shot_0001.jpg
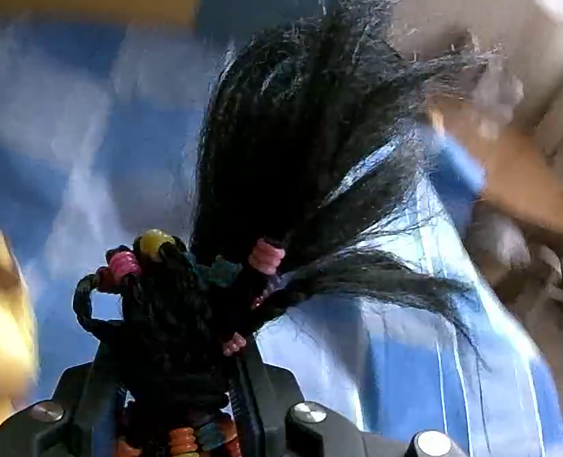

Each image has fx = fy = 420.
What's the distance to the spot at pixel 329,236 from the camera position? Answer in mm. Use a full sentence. The depth of the spot at pixel 329,236 is 100 millimeters.
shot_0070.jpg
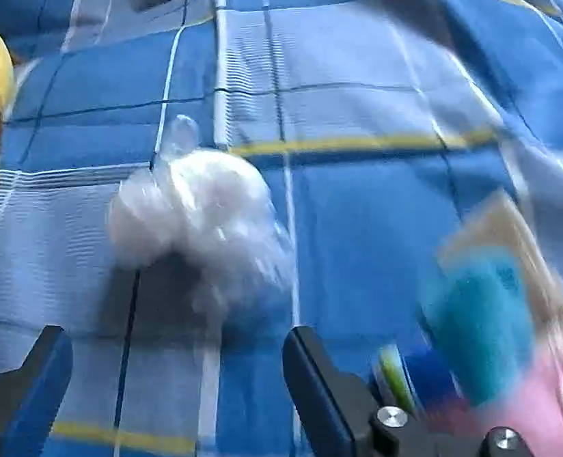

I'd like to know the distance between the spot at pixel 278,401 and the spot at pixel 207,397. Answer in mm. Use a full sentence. The vector from the spot at pixel 278,401 to the spot at pixel 207,397 has a length of 31 millimeters.
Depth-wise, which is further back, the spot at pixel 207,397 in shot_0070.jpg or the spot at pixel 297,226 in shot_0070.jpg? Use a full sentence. As for the spot at pixel 207,397 in shot_0070.jpg and the spot at pixel 297,226 in shot_0070.jpg, the farther away is the spot at pixel 297,226 in shot_0070.jpg.
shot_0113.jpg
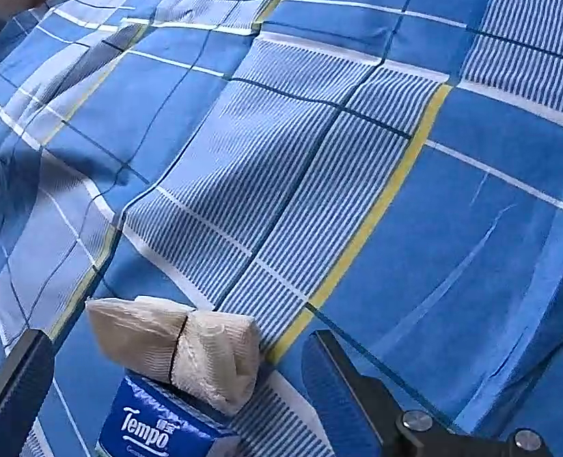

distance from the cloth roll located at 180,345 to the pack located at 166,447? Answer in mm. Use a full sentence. In the real scene, the cloth roll located at 180,345 and the pack located at 166,447 are separated by 54 millimeters, point to point.
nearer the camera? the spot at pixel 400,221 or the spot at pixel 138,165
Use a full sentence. Between the spot at pixel 400,221 and the spot at pixel 138,165, the one that comes first in depth is the spot at pixel 400,221.
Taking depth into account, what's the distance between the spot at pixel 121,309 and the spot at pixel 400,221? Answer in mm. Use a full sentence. The distance separating the spot at pixel 121,309 and the spot at pixel 400,221 is roughly 153 millimeters.
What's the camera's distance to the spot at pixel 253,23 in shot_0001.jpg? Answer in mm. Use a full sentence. The estimated depth of the spot at pixel 253,23 in shot_0001.jpg from the camera is 698 millimeters.
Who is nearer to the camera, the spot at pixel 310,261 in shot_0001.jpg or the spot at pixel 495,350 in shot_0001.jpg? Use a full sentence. The nearer to the camera, of the spot at pixel 310,261 in shot_0001.jpg and the spot at pixel 495,350 in shot_0001.jpg, is the spot at pixel 310,261 in shot_0001.jpg.
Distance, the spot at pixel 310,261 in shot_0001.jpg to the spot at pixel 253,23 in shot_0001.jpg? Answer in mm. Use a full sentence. In the real scene, the spot at pixel 310,261 in shot_0001.jpg and the spot at pixel 253,23 in shot_0001.jpg are separated by 707 millimeters, point to point.
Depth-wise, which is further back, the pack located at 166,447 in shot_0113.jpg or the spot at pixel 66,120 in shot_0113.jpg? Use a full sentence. Between the spot at pixel 66,120 in shot_0113.jpg and the pack located at 166,447 in shot_0113.jpg, the one that lies farther from the camera is the spot at pixel 66,120 in shot_0113.jpg.
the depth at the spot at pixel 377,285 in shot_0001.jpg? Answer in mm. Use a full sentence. Measured from the camera, the spot at pixel 377,285 in shot_0001.jpg is 102 millimeters away.
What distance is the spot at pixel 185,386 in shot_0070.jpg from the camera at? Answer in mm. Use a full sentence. The depth at the spot at pixel 185,386 in shot_0070.jpg is 174 millimeters.
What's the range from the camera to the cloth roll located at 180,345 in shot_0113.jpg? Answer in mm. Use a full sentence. The cloth roll located at 180,345 in shot_0113.jpg lies at roughly 204 millimeters from the camera.
